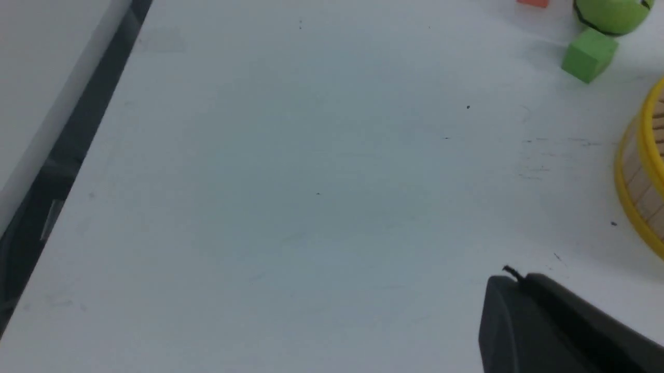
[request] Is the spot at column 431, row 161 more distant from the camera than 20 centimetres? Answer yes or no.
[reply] Yes.
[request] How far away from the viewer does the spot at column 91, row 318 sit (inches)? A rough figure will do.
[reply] Around 17 inches.
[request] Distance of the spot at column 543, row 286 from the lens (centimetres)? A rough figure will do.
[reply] About 11 centimetres.
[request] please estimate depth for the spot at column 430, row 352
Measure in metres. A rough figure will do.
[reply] Looks like 0.37 metres.
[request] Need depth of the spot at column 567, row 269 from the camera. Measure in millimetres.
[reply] Somewhere near 393 millimetres.
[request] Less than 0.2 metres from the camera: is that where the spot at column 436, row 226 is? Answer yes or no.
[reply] No.
